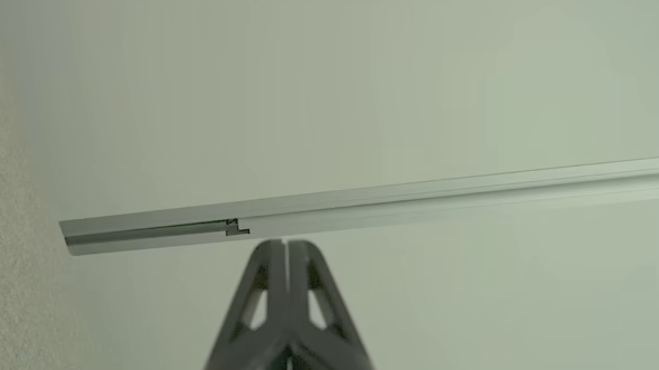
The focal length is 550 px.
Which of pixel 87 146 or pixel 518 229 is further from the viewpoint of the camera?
pixel 518 229

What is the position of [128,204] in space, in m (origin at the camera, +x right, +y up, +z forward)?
(-0.270, -0.026, 0.724)

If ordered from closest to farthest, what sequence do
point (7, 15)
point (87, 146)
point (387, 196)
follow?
point (7, 15)
point (87, 146)
point (387, 196)

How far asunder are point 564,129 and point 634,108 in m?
0.100

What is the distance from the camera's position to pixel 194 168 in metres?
0.717

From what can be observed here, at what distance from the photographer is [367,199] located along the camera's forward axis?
2.573 feet

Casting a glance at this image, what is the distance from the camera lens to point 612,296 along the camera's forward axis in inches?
36.27

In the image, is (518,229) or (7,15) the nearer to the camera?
(7,15)

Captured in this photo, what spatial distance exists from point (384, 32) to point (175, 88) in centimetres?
26.2

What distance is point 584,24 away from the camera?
70.8 cm

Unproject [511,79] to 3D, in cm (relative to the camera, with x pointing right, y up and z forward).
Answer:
(23.7, 13.5, 72.8)

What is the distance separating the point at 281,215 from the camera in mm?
772

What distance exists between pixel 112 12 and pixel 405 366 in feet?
2.323

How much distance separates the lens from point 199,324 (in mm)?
840

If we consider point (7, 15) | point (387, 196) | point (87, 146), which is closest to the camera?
point (7, 15)

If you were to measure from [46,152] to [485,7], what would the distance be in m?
0.569

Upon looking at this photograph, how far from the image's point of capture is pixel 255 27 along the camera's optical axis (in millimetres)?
647

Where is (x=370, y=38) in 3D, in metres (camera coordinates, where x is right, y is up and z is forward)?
(0.051, 0.176, 0.676)

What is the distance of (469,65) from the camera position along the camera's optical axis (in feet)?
2.331

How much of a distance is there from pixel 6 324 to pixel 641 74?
78.4 cm

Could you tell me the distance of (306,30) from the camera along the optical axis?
0.658 metres

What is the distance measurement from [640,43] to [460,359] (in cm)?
55.9

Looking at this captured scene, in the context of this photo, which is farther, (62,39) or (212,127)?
(212,127)
